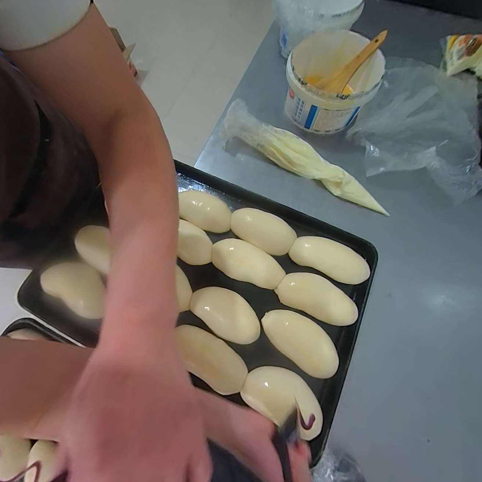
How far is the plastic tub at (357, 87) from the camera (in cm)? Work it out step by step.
Opposite edges: (334, 30), (334, 133)
Real span ≈ 25.4 cm
Span in the image = 133 - 30 = 103 px
Focal length ≈ 220 px
Distance = focal length · real span / span in the image = 220 · 25.4 / 103 = 54.3 cm
